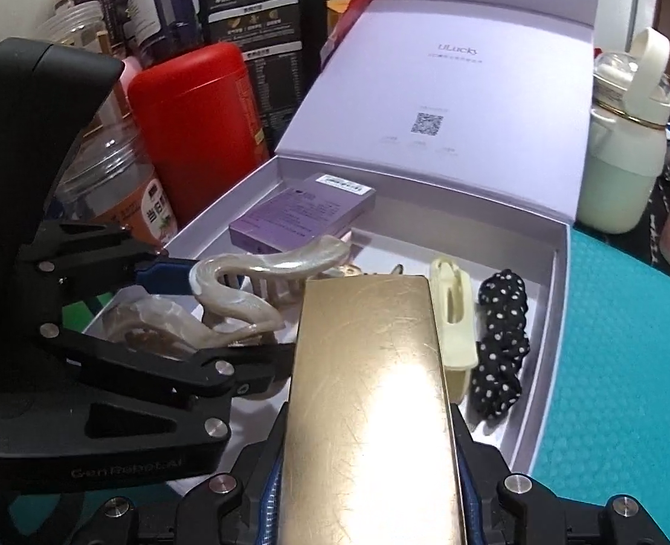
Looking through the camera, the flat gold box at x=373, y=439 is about 9 cm away.
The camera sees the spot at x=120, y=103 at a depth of 22 cm.
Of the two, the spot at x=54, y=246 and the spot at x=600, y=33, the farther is the spot at x=600, y=33.
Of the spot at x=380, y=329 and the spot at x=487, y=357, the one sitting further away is the spot at x=487, y=357.
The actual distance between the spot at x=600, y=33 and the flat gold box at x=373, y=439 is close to 96 cm.
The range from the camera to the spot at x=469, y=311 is 18 cm.
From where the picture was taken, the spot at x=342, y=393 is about 10 cm away.
